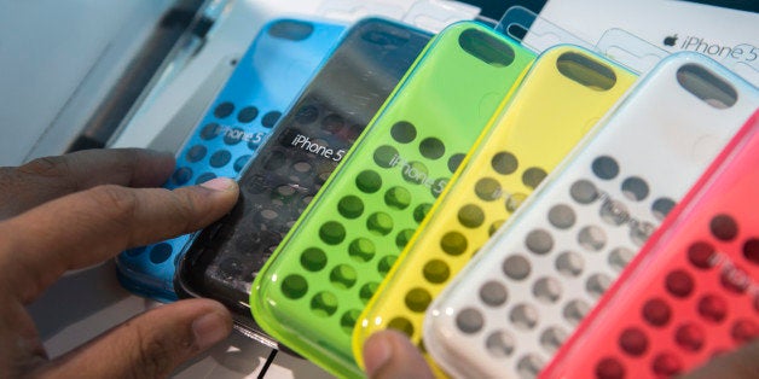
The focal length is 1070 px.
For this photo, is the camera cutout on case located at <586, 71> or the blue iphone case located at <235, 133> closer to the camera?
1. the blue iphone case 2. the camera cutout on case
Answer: 2.
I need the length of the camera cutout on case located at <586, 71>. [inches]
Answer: 0.8 inches
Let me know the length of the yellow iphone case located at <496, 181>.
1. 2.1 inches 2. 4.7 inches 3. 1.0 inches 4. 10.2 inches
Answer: 2.
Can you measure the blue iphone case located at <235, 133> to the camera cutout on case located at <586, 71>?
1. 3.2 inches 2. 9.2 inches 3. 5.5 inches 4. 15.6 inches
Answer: 3.
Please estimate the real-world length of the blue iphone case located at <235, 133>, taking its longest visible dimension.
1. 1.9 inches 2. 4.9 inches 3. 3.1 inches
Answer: 2.
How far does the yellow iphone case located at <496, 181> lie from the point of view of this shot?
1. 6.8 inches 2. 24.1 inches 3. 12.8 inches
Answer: 3.
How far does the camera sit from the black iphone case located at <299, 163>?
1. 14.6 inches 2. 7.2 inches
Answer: 1.
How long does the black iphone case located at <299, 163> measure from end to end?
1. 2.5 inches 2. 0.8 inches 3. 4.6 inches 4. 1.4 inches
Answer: 3.
